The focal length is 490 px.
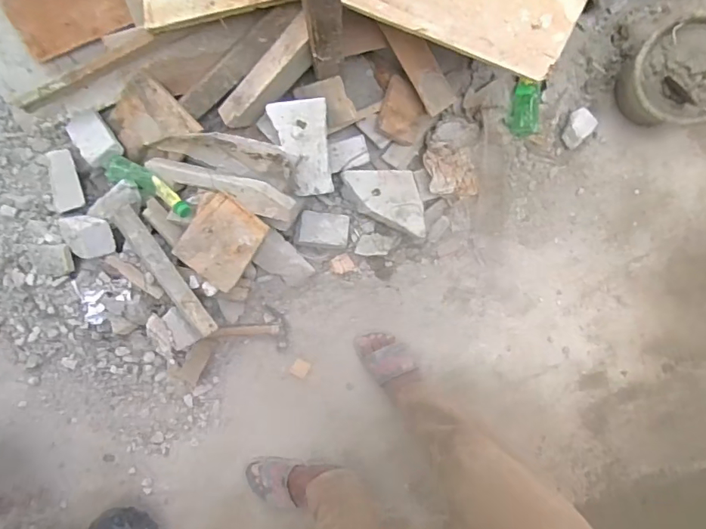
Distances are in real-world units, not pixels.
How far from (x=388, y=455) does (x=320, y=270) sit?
52.0 cm

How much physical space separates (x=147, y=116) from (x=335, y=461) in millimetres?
975

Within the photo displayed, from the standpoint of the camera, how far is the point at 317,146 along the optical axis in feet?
3.462

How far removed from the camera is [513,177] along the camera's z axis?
1.212 m

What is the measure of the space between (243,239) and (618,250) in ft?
3.077

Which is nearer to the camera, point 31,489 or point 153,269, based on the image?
point 153,269

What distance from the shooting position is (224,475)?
4.132ft

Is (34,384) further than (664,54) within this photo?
Yes

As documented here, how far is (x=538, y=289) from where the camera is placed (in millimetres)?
1245

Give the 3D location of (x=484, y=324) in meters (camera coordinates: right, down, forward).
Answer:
(0.337, 0.153, 1.241)

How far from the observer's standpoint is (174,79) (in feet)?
3.673

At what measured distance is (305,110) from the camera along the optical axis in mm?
1045

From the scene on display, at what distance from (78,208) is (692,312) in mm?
1552

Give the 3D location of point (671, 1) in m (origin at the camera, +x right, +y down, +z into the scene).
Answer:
(0.793, -0.655, 1.209)

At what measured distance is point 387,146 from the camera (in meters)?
1.183

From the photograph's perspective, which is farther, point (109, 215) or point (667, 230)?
point (667, 230)

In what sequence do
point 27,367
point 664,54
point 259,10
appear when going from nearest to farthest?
point 259,10
point 664,54
point 27,367

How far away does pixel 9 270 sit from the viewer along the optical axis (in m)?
1.169

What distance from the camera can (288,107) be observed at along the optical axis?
1.045 m

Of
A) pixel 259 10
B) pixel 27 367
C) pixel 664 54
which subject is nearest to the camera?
pixel 259 10

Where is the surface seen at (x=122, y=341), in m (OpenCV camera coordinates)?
(-0.560, 0.186, 1.178)

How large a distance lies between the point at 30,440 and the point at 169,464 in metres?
0.350

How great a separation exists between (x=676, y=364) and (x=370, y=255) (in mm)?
846
